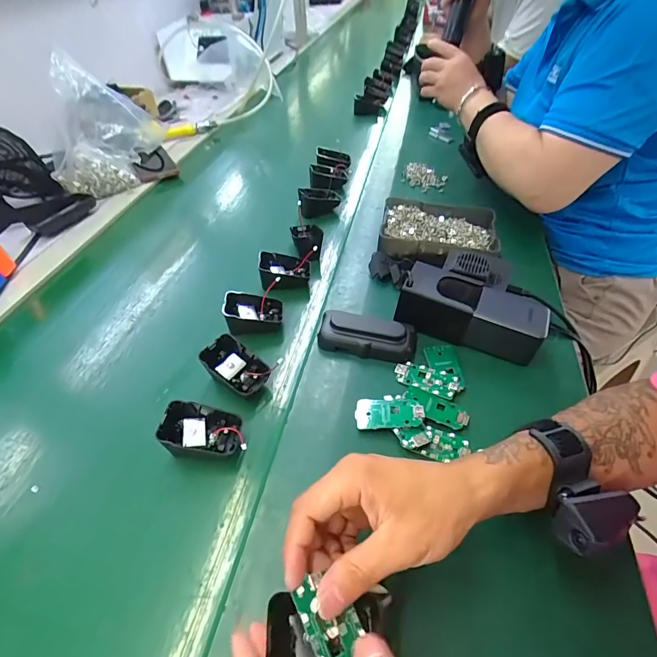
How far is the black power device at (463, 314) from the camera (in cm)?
45.2
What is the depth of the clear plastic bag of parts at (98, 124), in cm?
71.1
